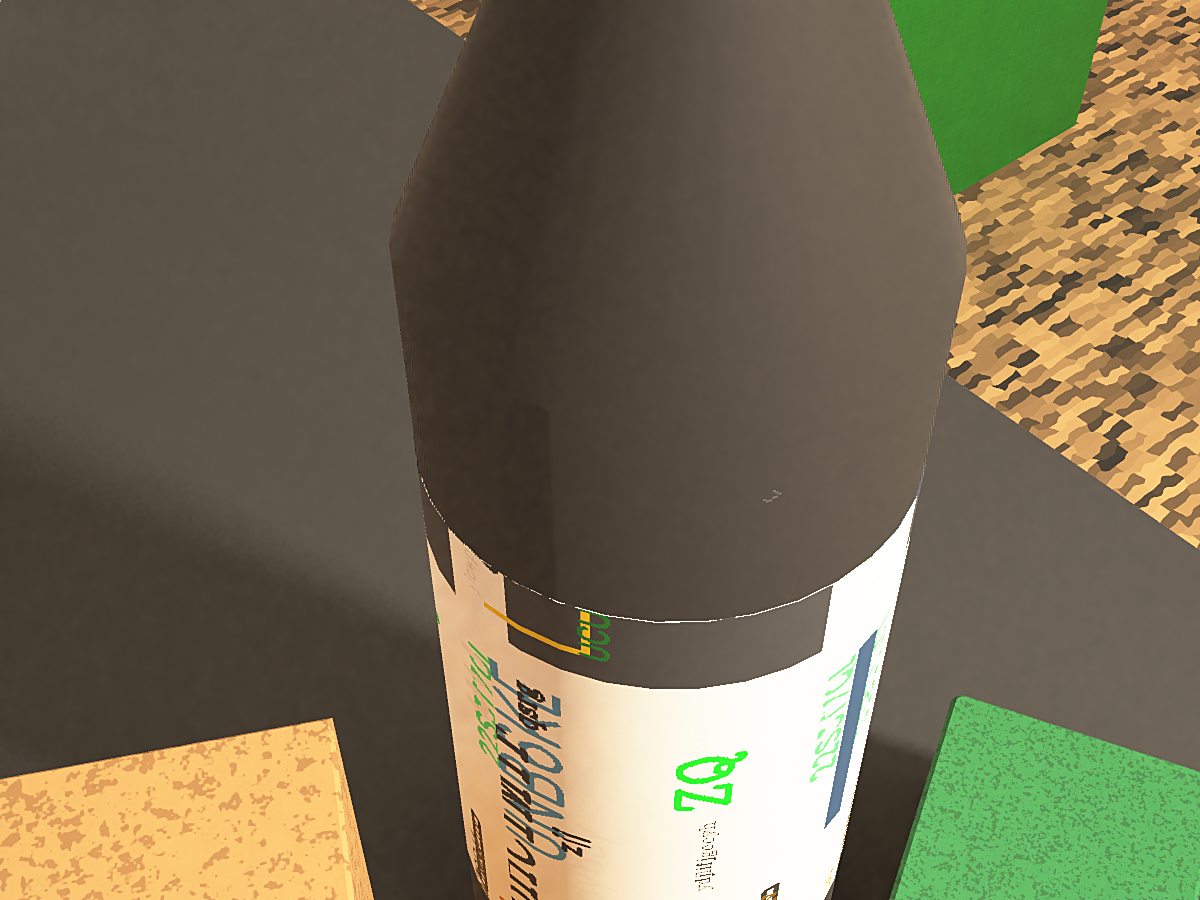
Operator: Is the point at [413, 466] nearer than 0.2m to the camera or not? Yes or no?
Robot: No.
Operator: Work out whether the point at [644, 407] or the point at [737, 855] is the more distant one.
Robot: That would be the point at [737, 855].
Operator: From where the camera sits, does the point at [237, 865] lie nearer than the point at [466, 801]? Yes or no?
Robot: Yes.
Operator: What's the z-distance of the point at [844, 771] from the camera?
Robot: 0.256m from the camera.
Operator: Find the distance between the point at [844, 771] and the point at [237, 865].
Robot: 0.099m
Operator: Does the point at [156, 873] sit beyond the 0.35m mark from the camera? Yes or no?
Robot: No.
